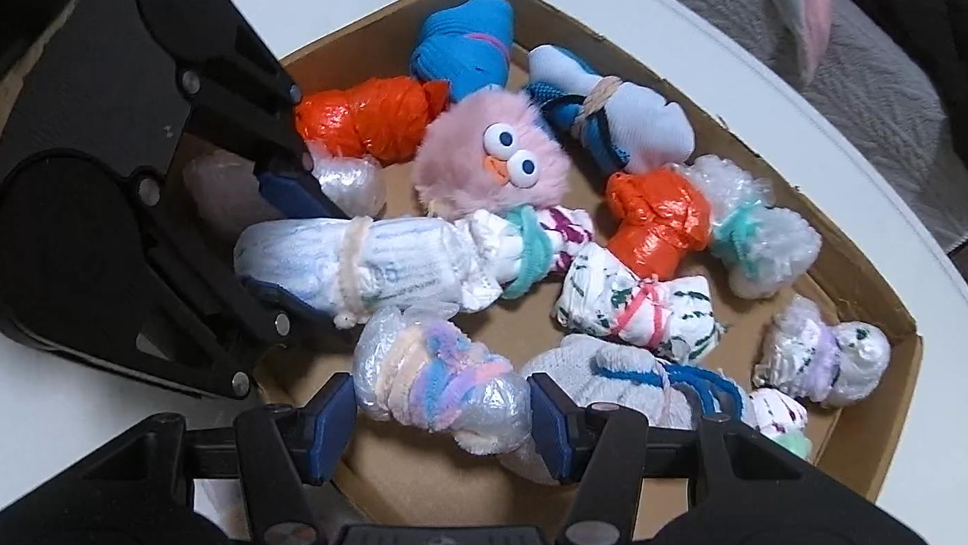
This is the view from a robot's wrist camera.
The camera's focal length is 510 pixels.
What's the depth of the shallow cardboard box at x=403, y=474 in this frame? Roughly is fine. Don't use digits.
one hundred eighty-one millimetres

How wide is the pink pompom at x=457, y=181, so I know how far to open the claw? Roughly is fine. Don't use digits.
sixty-two millimetres

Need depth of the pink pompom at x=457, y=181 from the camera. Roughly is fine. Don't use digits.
two hundred five millimetres

